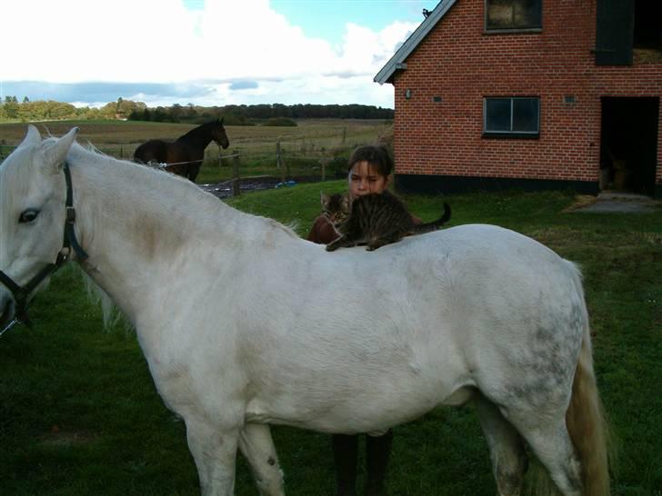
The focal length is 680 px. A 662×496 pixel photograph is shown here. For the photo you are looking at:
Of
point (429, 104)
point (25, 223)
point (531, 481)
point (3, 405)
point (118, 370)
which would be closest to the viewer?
point (25, 223)

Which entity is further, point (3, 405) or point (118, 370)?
point (118, 370)

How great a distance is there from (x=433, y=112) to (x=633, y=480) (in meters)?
15.2

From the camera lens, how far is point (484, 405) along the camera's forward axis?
356cm

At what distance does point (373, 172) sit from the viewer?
12.3 ft

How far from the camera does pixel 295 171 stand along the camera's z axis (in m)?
29.1

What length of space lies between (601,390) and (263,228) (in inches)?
149

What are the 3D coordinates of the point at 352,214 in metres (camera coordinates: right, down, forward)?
(0.11, -0.17, 3.50)

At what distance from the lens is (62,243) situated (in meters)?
3.12

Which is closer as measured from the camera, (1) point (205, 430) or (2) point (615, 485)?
(1) point (205, 430)

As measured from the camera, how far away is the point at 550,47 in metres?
17.2

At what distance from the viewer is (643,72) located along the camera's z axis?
1652 cm

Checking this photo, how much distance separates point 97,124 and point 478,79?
49637mm

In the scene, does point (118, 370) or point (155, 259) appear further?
point (118, 370)

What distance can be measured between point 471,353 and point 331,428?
75cm

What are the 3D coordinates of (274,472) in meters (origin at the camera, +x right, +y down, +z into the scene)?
(-0.29, 1.14, 3.47)

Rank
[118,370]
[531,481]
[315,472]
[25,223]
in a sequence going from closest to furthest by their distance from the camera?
[25,223], [531,481], [315,472], [118,370]

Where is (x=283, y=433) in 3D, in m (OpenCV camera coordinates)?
(-0.38, 1.46, 5.37)

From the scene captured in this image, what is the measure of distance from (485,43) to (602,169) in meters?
4.67

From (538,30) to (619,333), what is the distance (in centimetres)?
1204

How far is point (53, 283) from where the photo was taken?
33.3ft

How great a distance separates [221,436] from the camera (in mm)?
3172

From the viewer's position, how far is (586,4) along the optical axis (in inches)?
661
